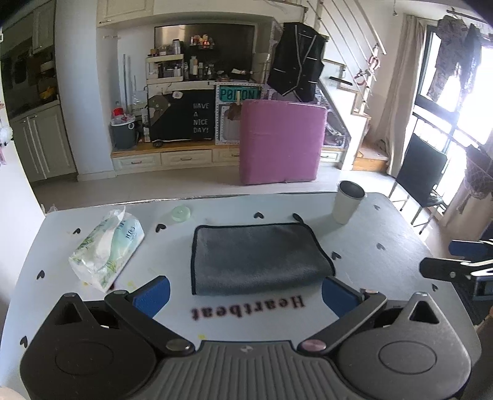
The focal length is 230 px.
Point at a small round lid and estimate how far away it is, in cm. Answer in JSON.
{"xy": [181, 213], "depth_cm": 58.6}
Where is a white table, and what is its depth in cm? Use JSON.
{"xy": [385, 234], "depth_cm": 60.0}
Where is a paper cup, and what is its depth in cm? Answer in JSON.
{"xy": [348, 202], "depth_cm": 55.5}
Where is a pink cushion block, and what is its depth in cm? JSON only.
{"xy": [282, 142], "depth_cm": 184.6}
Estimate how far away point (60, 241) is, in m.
0.472
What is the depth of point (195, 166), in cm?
212.5
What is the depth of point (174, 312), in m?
0.394
